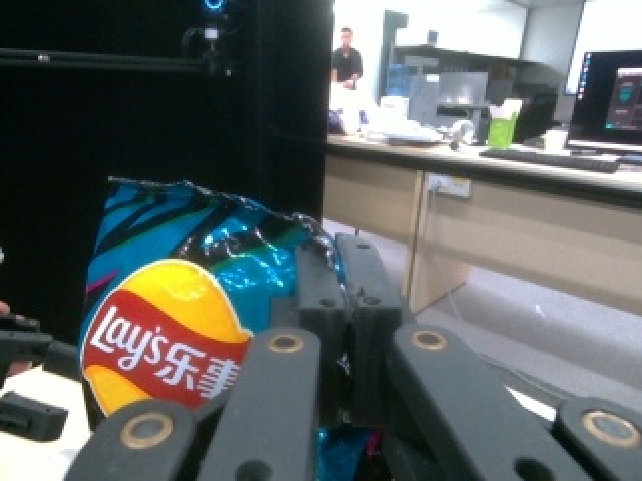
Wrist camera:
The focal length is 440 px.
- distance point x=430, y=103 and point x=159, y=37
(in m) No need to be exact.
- 2.7 meters
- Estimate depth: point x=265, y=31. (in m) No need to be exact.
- 1.4 meters
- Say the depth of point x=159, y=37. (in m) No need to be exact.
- 1.3 meters
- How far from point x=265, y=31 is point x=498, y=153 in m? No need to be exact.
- 0.9 meters
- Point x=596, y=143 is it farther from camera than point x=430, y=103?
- no
